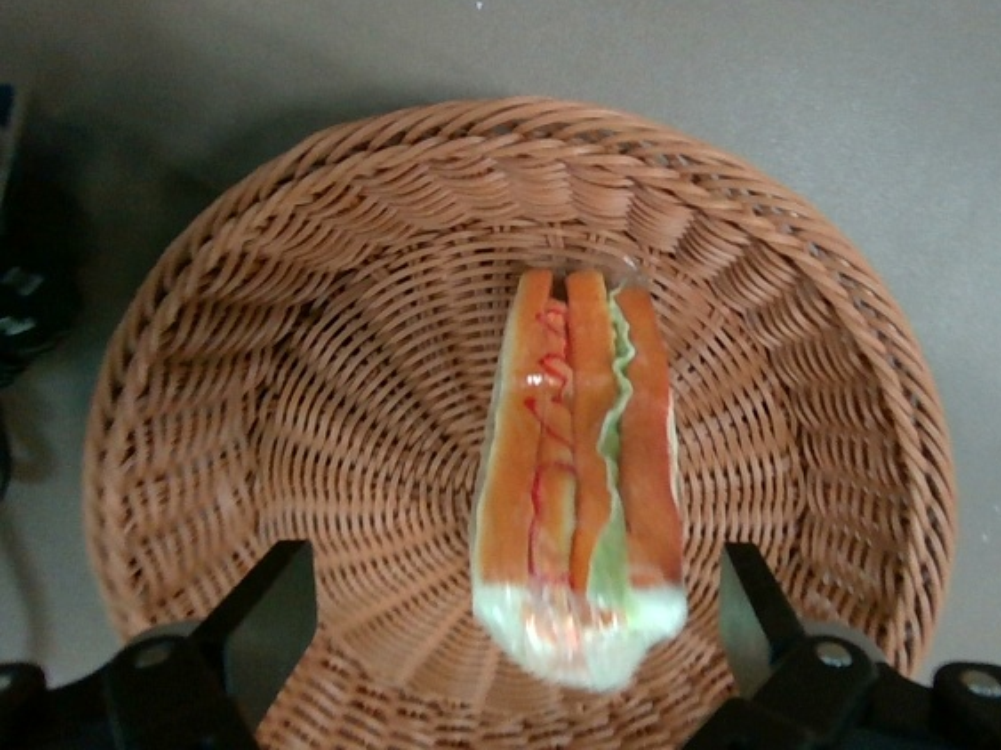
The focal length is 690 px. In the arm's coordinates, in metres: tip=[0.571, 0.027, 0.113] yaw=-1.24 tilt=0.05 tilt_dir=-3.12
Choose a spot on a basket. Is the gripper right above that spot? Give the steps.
Basket: at (320, 359)
Spot straight below the gripper: (522, 553)
Error right in the image ~ -0.085 m
Error up in the image ~ 0.021 m
Image right, in the arm's axes = (cos(yaw), sin(yaw)) = (cos(-1.24), sin(-1.24)) = (0.325, -0.946)
Image up, in the arm's axes = (-sin(yaw), cos(yaw)) = (0.946, 0.325)
Move = error right * image right + error up * image up = -0.085 * (0.325, -0.946) + 0.021 * (0.946, 0.325) = (-0.008, 0.087) m
Goal = tip + move = (0.571, 0.027) + (-0.008, 0.087) = (0.563, 0.114) m
Distance to move = sqrt((-0.008)**2 + 0.087**2) = 0.087 m
Lined up (within 0.02 m)? 0.087 >= 0.02, so no
